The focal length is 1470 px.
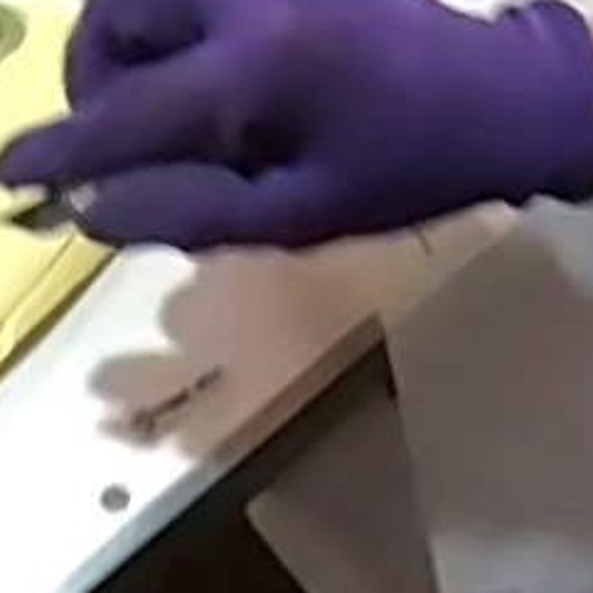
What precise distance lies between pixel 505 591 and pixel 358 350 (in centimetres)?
12.0

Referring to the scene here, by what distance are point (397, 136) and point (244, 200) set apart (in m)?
0.045

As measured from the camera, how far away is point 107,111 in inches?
15.49

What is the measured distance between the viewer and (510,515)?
552 millimetres

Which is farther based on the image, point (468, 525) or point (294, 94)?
point (468, 525)

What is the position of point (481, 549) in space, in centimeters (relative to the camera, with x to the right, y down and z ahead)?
(6.8, 9.2, 54.6)

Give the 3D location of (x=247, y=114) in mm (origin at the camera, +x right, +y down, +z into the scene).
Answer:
(-13, -48, 381)

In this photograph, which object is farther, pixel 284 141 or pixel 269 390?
pixel 269 390

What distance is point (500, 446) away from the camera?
0.542 m

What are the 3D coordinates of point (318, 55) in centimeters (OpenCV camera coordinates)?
(0.6, -6.2, 37.6)

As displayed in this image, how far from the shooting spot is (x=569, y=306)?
53.8 cm

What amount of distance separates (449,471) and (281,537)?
17.1 centimetres

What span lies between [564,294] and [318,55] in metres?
0.193

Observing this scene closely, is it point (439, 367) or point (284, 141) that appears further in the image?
point (439, 367)

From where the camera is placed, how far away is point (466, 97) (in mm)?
387

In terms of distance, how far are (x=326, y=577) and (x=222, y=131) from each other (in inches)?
13.32

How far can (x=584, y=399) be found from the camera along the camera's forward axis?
0.559m

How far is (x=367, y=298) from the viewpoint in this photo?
499 mm

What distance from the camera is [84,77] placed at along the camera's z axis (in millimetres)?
401

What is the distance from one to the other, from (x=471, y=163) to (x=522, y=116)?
0.020m

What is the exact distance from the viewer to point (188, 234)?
398mm
